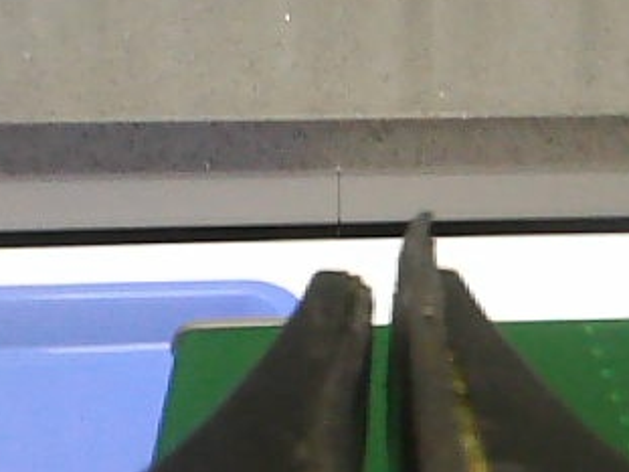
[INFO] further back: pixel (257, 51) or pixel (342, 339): pixel (257, 51)
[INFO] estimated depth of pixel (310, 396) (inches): 3.5
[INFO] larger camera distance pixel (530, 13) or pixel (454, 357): pixel (530, 13)
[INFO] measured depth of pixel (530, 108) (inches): 25.1
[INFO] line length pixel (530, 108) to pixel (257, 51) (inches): 8.4
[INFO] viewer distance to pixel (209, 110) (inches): 25.3
